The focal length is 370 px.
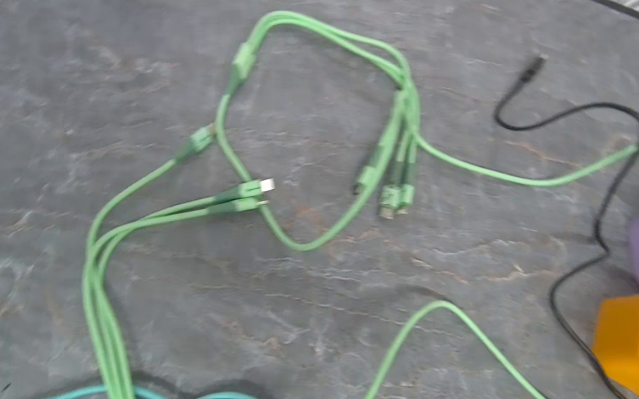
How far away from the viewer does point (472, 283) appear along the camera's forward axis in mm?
262

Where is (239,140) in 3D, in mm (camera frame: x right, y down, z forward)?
(-58, -38, 253)

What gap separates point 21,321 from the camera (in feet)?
0.579

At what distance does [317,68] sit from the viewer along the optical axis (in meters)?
0.292

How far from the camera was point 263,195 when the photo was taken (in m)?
0.244

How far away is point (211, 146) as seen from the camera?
0.246 metres

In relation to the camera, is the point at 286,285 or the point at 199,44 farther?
the point at 199,44

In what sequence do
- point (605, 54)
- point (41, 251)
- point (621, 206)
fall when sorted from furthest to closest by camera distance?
1. point (605, 54)
2. point (621, 206)
3. point (41, 251)

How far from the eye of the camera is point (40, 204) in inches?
7.91

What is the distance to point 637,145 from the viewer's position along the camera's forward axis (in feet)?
1.133

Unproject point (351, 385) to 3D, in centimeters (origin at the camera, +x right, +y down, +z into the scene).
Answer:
(1.7, 10.3, 21.6)

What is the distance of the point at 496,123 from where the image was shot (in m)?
0.317

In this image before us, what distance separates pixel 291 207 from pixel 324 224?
0.081ft

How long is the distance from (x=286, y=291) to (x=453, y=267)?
115 millimetres

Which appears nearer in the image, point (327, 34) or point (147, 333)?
point (147, 333)

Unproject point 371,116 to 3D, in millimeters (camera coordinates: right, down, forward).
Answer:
(35, -56, 289)

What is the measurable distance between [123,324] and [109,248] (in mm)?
44

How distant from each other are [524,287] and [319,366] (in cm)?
15.1

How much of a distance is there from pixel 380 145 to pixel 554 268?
0.142 metres

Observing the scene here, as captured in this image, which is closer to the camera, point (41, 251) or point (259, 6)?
point (41, 251)

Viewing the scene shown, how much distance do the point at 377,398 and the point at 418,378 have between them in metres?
0.029

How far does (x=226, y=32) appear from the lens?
0.927 ft

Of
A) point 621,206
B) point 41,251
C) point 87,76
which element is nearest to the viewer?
point 41,251
